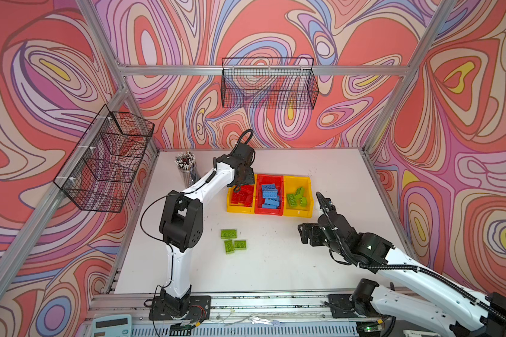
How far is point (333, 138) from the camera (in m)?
1.25
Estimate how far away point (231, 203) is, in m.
1.01
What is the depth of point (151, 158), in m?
1.26
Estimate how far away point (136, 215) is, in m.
1.04
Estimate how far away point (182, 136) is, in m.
1.22
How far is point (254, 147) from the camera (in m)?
1.28
